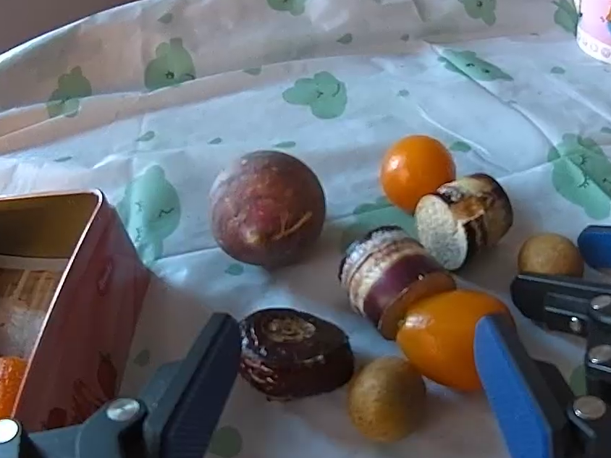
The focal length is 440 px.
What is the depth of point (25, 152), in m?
0.26
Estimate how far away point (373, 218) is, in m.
0.21
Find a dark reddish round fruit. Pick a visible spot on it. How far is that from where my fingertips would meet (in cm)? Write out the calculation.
Where the fingertips would meet: pixel (357, 323), depth ≈ 13.1 cm
Dark reddish round fruit: pixel (266, 210), depth ≈ 16.1 cm
Forward = object depth − fingertip depth = 16.1 − 13.1 = 3.0 cm
Right of the fingertips ≈ -3.3 cm
Down from the fingertips ≈ -3.4 cm
Straight-line distance = √(forward² + right² + down²) = √(3.0² + (-3.3)² + (-3.4)²) = 5.6 cm
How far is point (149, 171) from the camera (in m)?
0.23
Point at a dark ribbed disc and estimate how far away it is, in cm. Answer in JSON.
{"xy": [295, 354], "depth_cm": 12.9}
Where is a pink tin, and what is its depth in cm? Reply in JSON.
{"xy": [111, 271], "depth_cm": 15.0}
